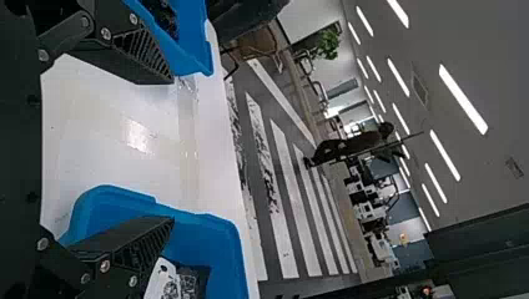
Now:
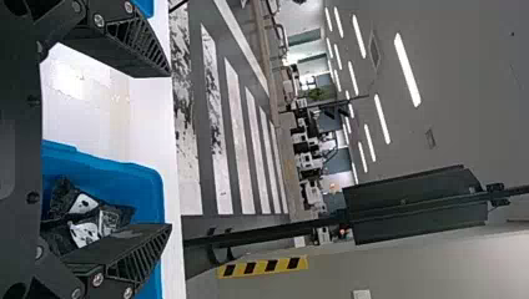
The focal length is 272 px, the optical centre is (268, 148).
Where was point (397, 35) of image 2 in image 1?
[441, 67]
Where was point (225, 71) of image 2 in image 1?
[272, 131]
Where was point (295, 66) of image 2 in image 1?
[337, 117]
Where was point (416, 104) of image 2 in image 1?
[482, 132]
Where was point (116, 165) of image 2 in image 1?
[193, 217]
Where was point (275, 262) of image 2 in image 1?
out of view
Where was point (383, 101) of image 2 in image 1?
[441, 136]
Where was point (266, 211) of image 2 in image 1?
[333, 271]
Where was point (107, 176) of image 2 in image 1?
[184, 231]
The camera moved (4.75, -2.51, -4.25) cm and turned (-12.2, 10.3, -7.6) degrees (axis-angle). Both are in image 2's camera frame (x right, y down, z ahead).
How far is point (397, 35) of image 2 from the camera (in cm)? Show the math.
In image 1: (441, 67)
Lens distortion: small
Without the rotation = (441, 67) rotated by (12.2, -10.3, 7.6) degrees = (401, 31)
Disparity in x = 401 - 397 = 4 px, too small to triangulate
Depth by eye ≈ 444.8 cm
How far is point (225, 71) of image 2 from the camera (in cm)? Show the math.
In image 1: (272, 131)
Lens distortion: small
Without the rotation = (272, 131) rotated by (12.2, -10.3, 7.6) degrees = (228, 68)
Disparity in x = 228 - 225 = 3 px, too small to triangulate
Depth by eye ≈ 375.0 cm
